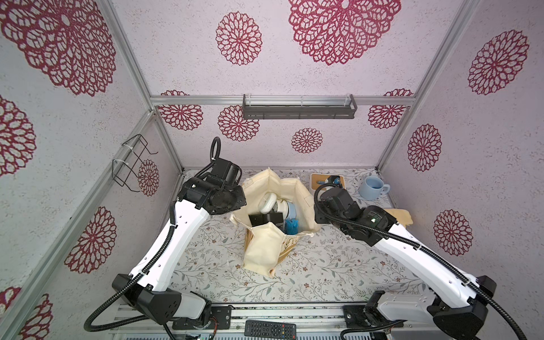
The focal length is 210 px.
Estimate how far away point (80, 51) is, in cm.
61.5
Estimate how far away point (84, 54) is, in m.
0.63
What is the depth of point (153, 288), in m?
0.39
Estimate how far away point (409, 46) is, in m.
0.81
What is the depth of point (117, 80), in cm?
76.1
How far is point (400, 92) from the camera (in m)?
0.94
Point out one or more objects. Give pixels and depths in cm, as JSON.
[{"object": "black remote control", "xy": [283, 331], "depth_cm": 71.9}]
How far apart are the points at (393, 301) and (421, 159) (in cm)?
66.3
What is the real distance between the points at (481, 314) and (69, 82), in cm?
108.4
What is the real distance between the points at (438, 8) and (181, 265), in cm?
134.0
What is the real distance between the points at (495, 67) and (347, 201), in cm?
64.1
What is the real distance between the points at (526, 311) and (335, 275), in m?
0.52
